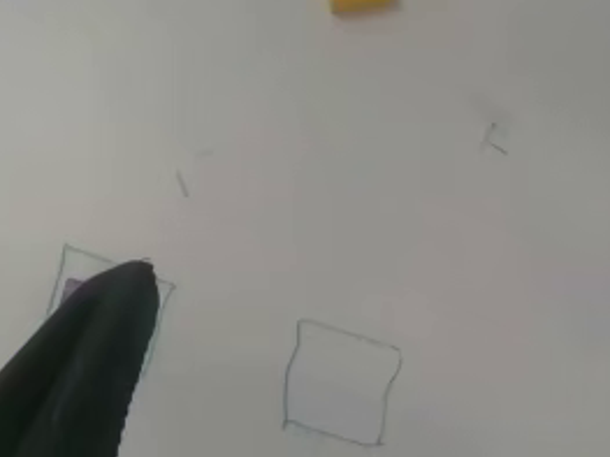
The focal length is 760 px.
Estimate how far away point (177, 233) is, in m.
0.343
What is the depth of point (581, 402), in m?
0.360
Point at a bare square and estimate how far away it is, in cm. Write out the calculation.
Pixel: (342, 383)
Opposite edges: (326, 434), (352, 333)
Size in pixels = sqrt((352 - 326)^2 + (434 - 333)^2) = 104 px
Real size: about 4.8 cm
Depth = focal length * real size / size in pixels = 760 * 4.8 / 104 = 35.1 cm
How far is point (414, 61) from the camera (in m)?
0.359
